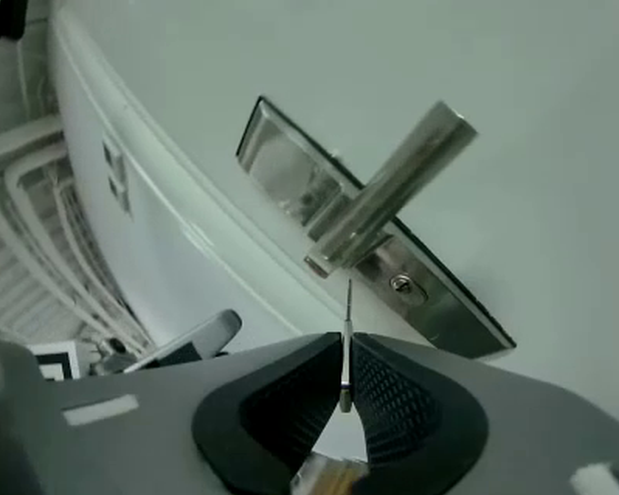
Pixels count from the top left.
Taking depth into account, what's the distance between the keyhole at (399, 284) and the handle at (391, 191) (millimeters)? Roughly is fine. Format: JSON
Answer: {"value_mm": 121}
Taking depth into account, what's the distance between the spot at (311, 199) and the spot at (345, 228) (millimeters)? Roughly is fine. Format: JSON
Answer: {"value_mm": 72}
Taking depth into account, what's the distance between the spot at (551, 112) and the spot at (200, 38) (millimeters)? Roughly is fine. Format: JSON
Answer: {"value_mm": 284}
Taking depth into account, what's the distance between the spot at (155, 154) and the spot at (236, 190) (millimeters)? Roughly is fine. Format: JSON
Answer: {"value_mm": 163}
